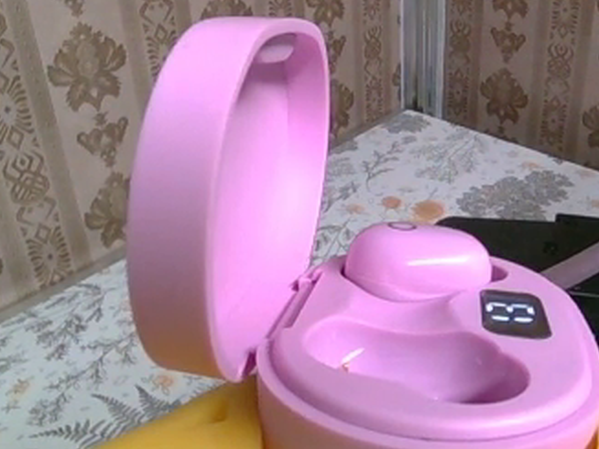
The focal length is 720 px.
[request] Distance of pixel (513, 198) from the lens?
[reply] about 68.8 cm
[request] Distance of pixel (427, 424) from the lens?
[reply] about 6.5 cm
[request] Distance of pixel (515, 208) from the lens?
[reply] about 67.5 cm
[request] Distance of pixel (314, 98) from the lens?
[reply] about 11.2 cm
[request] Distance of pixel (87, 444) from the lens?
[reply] about 48.7 cm
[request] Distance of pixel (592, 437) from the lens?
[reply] about 7.0 cm
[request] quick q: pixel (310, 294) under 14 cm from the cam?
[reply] yes
